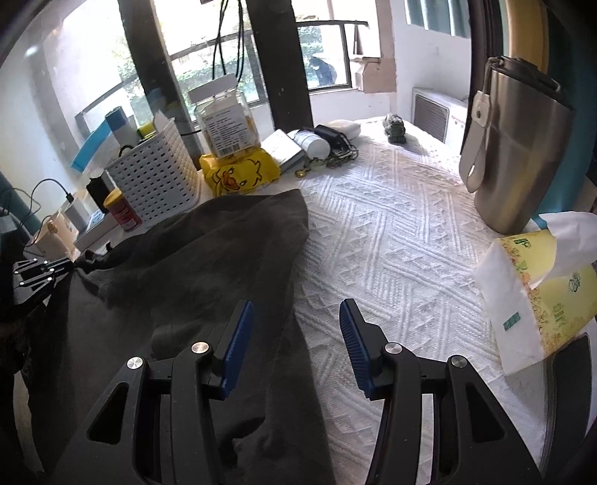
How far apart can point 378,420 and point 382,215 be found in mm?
179

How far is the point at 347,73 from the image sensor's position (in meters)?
1.498

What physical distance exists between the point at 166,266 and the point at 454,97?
2.333 m

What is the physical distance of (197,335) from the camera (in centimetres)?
16.1

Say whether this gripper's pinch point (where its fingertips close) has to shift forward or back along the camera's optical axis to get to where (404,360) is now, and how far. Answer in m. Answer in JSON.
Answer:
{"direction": "back", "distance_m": 0.061}

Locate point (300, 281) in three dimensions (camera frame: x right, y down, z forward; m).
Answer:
(0.005, 0.030, 0.184)

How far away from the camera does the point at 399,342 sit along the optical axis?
135 millimetres

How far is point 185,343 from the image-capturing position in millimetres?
157

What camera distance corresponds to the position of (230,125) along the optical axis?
244 millimetres

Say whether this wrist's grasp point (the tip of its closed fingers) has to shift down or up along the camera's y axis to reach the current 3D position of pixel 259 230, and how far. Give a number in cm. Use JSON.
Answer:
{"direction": "up", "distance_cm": 4.9}

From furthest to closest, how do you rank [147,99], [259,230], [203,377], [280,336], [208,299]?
[147,99] > [259,230] > [208,299] > [280,336] > [203,377]

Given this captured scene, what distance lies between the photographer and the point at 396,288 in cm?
16.2

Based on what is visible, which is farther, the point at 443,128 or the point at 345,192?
the point at 443,128

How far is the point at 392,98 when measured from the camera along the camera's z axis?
1.571 m

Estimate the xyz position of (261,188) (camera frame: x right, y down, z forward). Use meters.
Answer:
(-0.041, -0.069, 0.276)

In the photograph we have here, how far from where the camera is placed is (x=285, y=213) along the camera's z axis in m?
0.207

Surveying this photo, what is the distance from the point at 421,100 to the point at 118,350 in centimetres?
224.2

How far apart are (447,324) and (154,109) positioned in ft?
1.714

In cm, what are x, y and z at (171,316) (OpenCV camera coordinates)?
(-11.0, 6.4, 17.6)

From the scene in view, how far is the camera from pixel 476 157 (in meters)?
0.153

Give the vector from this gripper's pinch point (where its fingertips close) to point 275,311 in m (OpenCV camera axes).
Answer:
(-0.015, 0.010, 0.027)

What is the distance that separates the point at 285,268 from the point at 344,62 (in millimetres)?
2034

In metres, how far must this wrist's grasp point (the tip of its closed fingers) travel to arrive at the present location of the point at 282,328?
0.031

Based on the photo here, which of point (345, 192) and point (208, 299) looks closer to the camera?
point (208, 299)

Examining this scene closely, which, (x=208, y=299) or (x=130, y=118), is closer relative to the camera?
(x=208, y=299)

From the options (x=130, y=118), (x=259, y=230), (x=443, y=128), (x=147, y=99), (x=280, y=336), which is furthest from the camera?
(x=443, y=128)

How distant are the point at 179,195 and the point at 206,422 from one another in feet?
0.939
